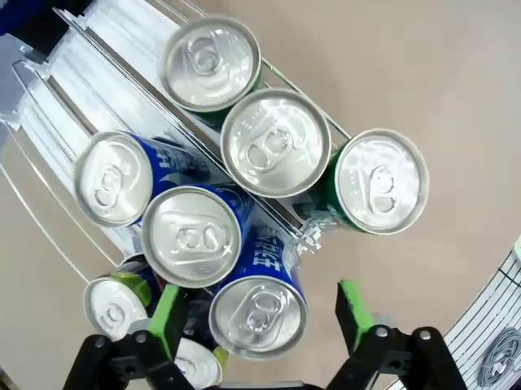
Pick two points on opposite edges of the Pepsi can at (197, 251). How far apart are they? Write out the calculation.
Actual span ~ 5.2 cm
Opposite edges: (197, 185), (197, 288)
Span in the image = 288 - 185 = 103 px
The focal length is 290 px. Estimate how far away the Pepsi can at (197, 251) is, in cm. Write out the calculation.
Depth = focal length * actual span / span in the image = 290 * 5.2 / 103 = 14.6 cm
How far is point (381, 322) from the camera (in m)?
0.10
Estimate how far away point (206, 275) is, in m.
0.14
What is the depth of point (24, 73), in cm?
25.8
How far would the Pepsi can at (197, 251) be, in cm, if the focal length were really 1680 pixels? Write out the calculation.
Depth = focal length * actual span / span in the image = 1680 * 5.2 / 103 = 84.8 cm
